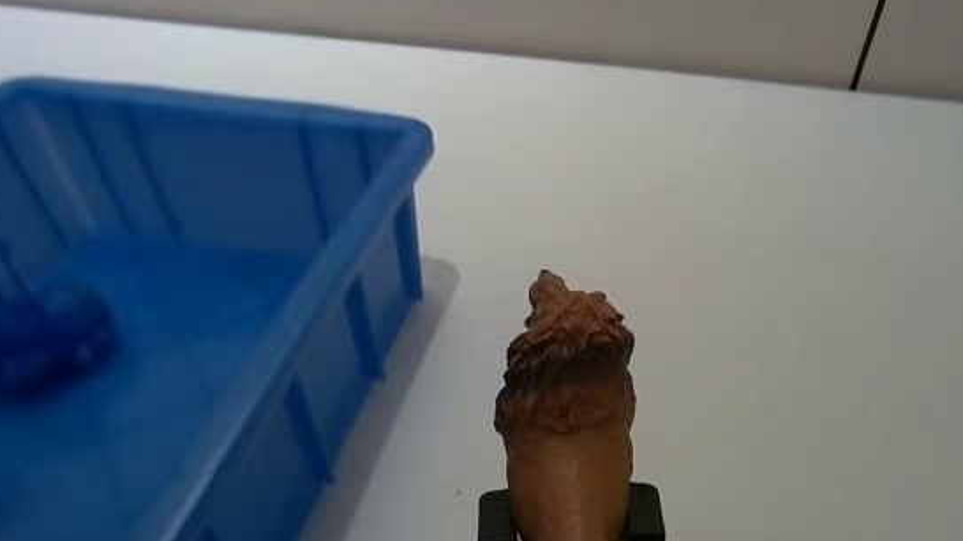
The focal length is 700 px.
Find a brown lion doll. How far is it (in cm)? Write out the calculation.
Position in the image: (567, 422)
Opposite edges: (506, 462), (631, 468)
Size in pixels = sqrt((631 - 506)^2 + (468 - 462)^2) = 125 px
Real size: about 2.9 cm
Depth = focal length * real size / size in pixels = 700 * 2.9 / 125 = 16.2 cm
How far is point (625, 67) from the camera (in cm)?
47.1
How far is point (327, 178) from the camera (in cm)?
27.9
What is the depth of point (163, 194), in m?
0.298
